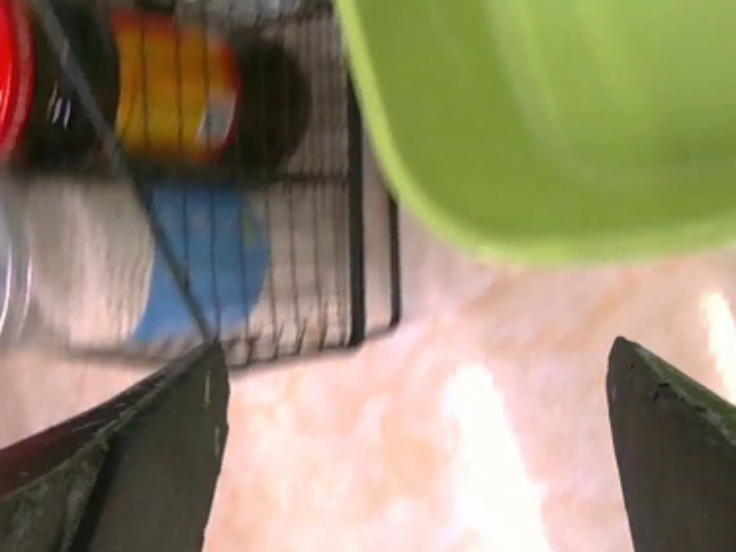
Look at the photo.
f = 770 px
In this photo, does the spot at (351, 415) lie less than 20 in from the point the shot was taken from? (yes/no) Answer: yes
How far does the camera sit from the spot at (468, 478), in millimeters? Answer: 348 mm
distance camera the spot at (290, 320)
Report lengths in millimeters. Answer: 319 mm
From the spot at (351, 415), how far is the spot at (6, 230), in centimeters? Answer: 20.1 cm
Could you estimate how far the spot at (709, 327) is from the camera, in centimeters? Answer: 27.8 cm
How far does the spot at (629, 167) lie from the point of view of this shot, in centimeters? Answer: 28.7 cm
